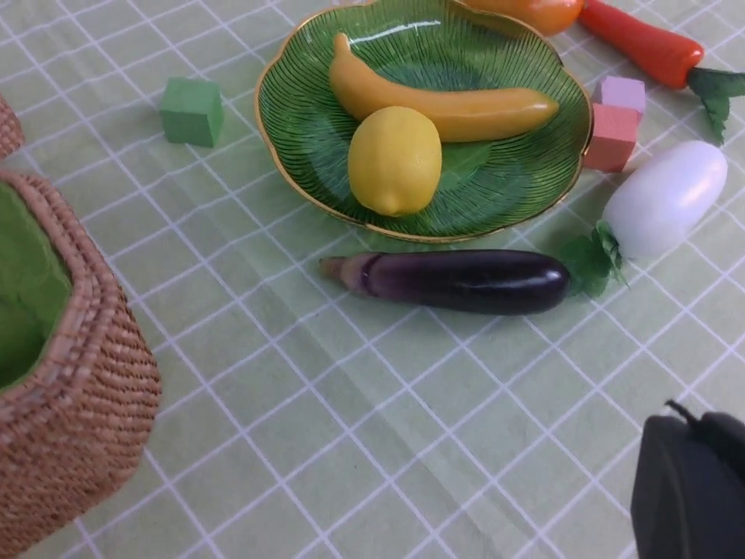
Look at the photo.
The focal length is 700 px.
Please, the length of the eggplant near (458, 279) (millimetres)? I'd say 151mm.
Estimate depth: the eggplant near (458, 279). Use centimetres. Depth: 43.6cm.
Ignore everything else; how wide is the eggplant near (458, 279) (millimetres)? About 38mm across.
